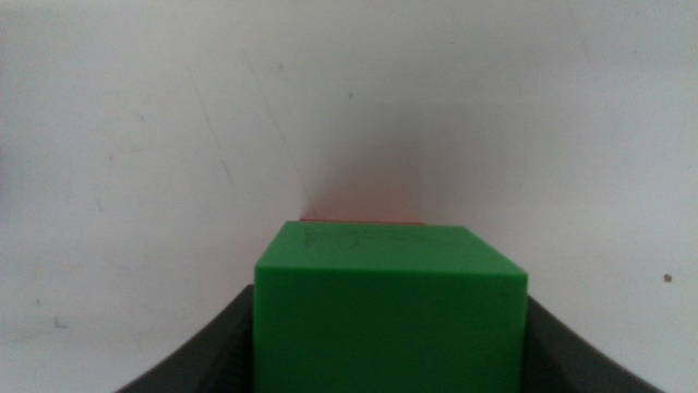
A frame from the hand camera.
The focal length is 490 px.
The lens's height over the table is 19.5cm.
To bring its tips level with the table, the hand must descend 7.8cm.
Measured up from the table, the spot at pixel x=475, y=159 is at 0.0cm.
